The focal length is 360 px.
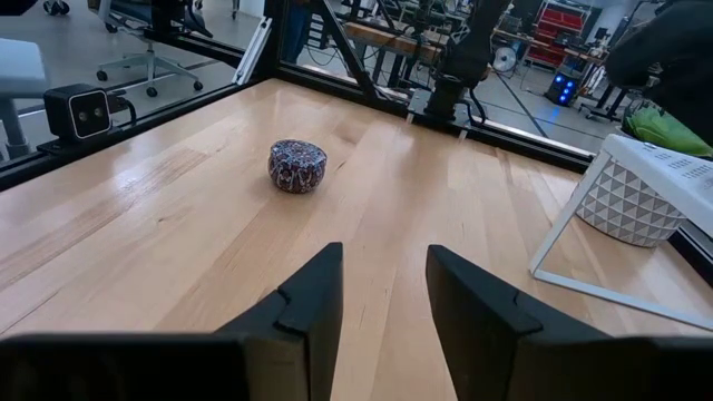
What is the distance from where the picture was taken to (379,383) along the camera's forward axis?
227mm

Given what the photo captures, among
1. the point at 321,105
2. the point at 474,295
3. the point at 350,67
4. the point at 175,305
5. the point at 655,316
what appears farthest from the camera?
the point at 350,67

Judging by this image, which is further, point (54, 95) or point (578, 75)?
point (578, 75)

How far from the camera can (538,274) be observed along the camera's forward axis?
0.367 metres

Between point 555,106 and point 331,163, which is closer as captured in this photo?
point 331,163

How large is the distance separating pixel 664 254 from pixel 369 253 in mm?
426

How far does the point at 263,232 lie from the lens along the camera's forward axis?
12.78 inches

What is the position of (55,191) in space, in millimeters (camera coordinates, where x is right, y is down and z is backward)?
(-254, -7, -306)

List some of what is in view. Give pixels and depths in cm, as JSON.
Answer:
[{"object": "purple patterned tin", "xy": [298, 165], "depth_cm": 37.0}]

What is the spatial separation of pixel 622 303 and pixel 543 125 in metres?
3.280

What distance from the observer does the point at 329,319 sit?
0.259 ft

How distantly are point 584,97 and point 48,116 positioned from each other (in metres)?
4.768

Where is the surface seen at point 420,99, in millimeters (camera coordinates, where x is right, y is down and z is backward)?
(138, -208, -754)

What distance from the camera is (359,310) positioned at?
0.275m

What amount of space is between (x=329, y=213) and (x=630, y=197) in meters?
0.384

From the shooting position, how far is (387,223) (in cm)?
38.5

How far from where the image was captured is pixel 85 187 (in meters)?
0.319

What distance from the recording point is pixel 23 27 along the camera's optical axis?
9.087 feet
